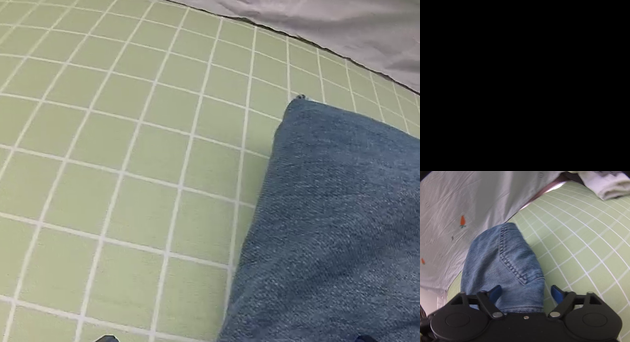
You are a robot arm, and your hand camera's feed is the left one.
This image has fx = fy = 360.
The nearer to the camera, of point (40,20) and point (269,254), is point (269,254).
Depth comparison of point (49,309) and the green checked sheet at pixel (44,144): the farther is the green checked sheet at pixel (44,144).
Point (59,221) lies at roughly 0.188m from the camera.
The actual distance between the green checked sheet at pixel (44,144) and point (3,202) is close to 0.046m.
The distance between the lens and point (113,191) is 0.208m.
In camera coordinates, point (82,210) has a depth of 0.195m.
